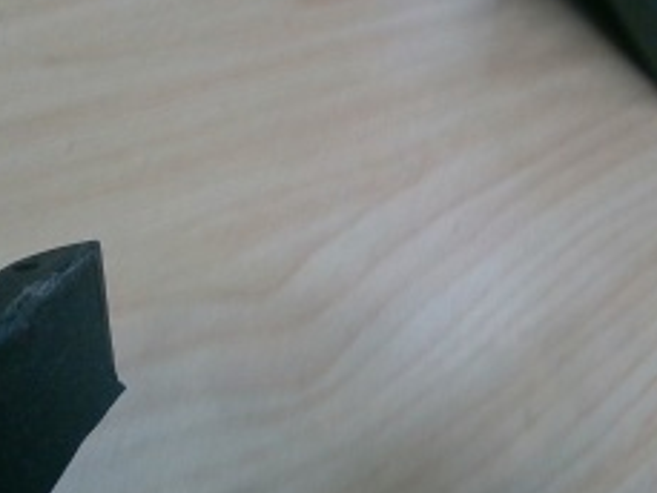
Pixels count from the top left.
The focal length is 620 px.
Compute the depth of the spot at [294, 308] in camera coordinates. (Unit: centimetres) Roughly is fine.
Roughly 15cm.
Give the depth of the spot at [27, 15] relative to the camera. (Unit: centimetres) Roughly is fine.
I'd say 21cm.
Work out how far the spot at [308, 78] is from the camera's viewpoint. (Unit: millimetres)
Roughly 202mm from the viewpoint.
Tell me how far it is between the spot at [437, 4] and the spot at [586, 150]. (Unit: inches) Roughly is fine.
About 3in, straight-line.
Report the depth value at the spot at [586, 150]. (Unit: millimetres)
Roughly 192mm.
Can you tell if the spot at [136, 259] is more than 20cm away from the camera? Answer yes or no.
no
